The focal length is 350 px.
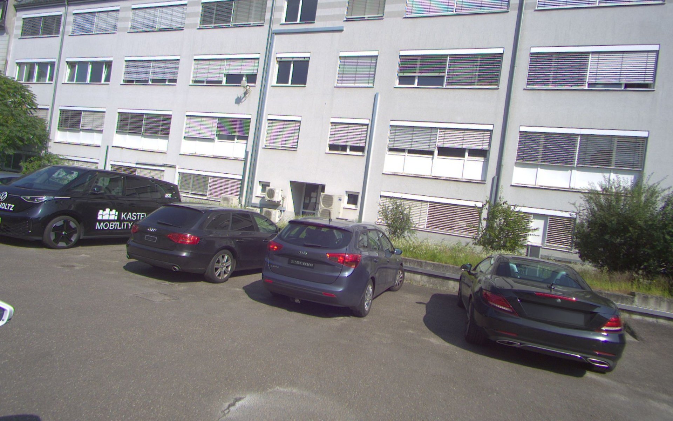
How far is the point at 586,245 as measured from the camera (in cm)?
972

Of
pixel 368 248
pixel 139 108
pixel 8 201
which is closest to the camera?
pixel 368 248

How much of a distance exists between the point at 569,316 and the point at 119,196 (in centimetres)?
992

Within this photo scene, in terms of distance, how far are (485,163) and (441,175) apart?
1.81 m

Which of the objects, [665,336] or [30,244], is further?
[30,244]

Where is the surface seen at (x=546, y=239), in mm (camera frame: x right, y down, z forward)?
(8087, 745, 13404)

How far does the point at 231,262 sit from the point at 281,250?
1.91 m

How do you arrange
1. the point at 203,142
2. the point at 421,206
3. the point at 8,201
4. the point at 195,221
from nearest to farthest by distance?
the point at 195,221 < the point at 8,201 < the point at 421,206 < the point at 203,142

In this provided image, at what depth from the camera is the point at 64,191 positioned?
7.68 m

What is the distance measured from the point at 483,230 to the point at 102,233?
38.2ft

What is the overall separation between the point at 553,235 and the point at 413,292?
834 centimetres

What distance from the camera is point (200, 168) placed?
18.7 m

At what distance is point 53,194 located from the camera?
747 cm

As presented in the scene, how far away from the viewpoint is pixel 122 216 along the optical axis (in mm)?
9074

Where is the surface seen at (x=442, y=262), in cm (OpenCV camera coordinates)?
(290, 115, 961)

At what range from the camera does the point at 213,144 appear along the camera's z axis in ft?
61.4

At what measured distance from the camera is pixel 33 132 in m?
19.2

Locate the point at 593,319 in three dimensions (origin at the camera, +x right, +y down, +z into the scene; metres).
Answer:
(3.08, 1.15, 4.16)

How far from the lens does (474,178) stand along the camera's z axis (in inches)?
566

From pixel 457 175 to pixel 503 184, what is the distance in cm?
181

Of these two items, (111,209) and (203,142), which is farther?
(203,142)

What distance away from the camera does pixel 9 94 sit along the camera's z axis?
68.6 ft

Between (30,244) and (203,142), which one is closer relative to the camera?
(30,244)
